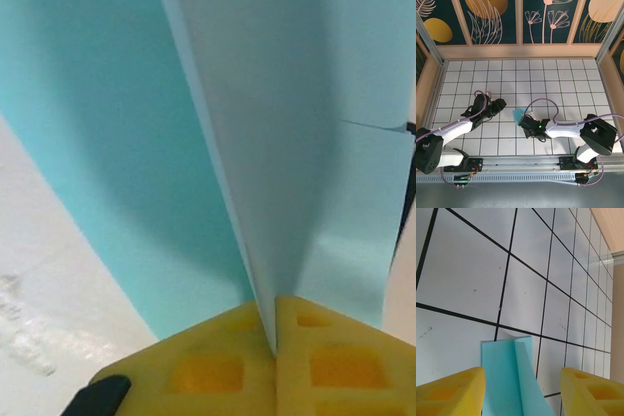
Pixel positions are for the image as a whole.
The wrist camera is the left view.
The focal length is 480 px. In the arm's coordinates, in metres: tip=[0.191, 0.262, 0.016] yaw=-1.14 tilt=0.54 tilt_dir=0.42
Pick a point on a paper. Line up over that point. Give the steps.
Paper: pixel (277, 35)
Where the gripper would land: (274, 314)
Error right in the picture ≈ 0.002 m
Error up in the picture ≈ 0.060 m
Picture right, in the arm's axes = (cos(yaw), sin(yaw)) = (cos(-1.14), sin(-1.14)) = (0.418, -0.909)
Picture up, in the arm's axes = (-sin(yaw), cos(yaw)) = (0.909, 0.418)
Move = error right × picture right + error up × picture up = 0.002 × (0.418, -0.909) + 0.060 × (0.909, 0.418) = (0.055, 0.023) m
Target = tip + move = (0.191, 0.262) + (0.055, 0.023) = (0.246, 0.285) m
Distance to move = √(0.055² + 0.023²) = 0.060 m
Lined up already (within 0.02 m)? 0.060 ≥ 0.02, so no
